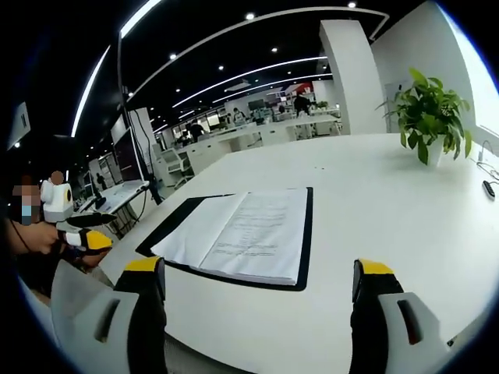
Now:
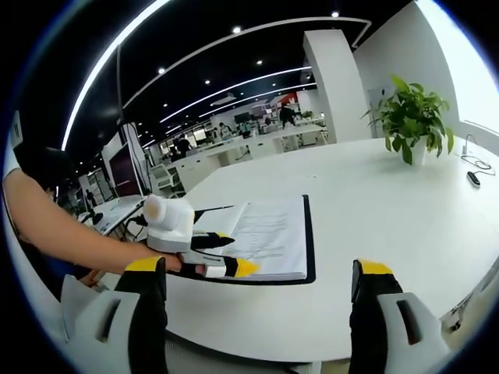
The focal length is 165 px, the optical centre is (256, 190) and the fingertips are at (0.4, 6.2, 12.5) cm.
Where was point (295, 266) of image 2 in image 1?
[286, 269]
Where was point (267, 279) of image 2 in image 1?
[255, 280]
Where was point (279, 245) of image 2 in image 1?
[273, 242]
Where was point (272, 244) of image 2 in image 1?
[265, 240]
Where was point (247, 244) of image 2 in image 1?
[239, 238]
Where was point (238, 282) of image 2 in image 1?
[226, 280]
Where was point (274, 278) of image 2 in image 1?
[261, 280]
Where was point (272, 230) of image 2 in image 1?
[268, 224]
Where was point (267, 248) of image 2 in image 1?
[258, 245]
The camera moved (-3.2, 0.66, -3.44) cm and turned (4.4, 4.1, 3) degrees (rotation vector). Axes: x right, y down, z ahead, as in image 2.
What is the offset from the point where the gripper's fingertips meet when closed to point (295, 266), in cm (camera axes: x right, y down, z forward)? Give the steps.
In image 1: (286, 269)
Lens distortion: small
Without the rotation = (286, 269) rotated by (-4.4, -4.1, -3) degrees = (279, 283)
Parallax in y = 283 - 266 = 17 px
Pixels from centre = 283 - 190 = 93 px
Depth = (focal length * move down - pixels from centre * move ahead) / parallax = (165 * 0.66 - 93 * (-3.44)) / 17 = (108.9 - (-319.92)) / 17 = 428.82 / 17 = 25.2 cm
Right of the camera ~ 6.7 cm
Down from the camera ~ 12.9 cm
Offset = (right, down, depth) - fingertips = (6.7, 12.9, 25.2) - (0.4, 6.2, 12.5) = (6.3, 6.7, 12.7) cm
If I closed now, would that point be between the fingertips? no
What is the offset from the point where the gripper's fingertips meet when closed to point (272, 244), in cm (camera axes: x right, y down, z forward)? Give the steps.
In image 1: (265, 240)
Lens distortion: small
Without the rotation = (265, 240) rotated by (-4.4, -4.1, -3) degrees = (256, 254)
Parallax in x = 256 - 272 = -16 px
Pixels from centre = 256 - 256 = 0 px
Depth = (focal length * move right - pixels from centre * move ahead) / parallax = (165 * (-3.2) - 0 * (-3.44)) / (-16) = (-528 - 0) / (-16) = -528 / (-16) = 33.0 cm
Right of the camera ~ 3.4 cm
Down from the camera ~ 11.3 cm
Offset = (right, down, depth) - fingertips = (3.4, 11.3, 33.0) - (0.4, 6.2, 12.5) = (3.0, 5.1, 20.5) cm
If I closed now, would that point be between the fingertips? no
